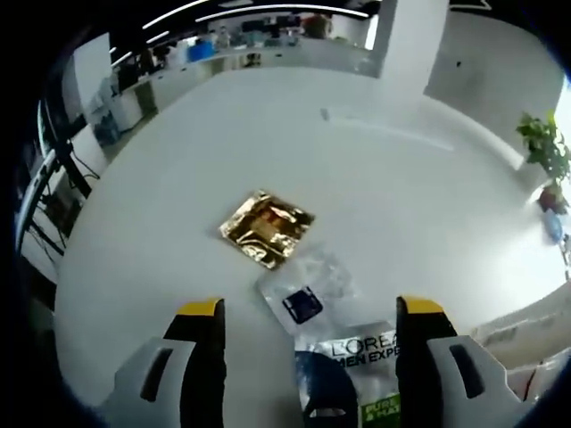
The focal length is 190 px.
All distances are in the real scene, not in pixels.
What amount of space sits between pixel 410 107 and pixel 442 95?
96.67 inches

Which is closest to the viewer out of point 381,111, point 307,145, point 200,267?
point 200,267

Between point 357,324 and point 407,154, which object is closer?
point 357,324

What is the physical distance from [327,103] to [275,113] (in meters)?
0.124

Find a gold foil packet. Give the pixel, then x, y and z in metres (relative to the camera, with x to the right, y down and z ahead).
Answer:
(266, 228), at (-0.032, 0.008, 0.162)

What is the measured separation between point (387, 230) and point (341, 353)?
0.118 metres

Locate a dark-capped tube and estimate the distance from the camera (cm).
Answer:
(348, 374), 9.4 cm

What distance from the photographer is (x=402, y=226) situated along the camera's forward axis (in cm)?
17.3

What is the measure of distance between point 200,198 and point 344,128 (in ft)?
0.783

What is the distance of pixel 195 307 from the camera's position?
3.23 inches

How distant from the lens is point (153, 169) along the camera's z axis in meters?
0.205

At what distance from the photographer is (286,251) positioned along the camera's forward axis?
0.498ft

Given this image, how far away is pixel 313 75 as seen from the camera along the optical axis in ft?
1.723

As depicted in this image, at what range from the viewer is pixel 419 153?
10.39 inches

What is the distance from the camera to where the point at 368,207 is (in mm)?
184

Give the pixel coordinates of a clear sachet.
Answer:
(303, 290)

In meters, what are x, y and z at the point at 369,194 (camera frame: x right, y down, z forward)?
(0.071, -0.026, 0.194)

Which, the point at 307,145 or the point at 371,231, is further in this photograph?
the point at 307,145

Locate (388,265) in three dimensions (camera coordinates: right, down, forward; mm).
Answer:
(73, 40, 148)

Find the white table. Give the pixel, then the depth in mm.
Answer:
[401,196], 198 mm

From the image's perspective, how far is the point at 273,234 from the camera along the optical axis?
159 millimetres
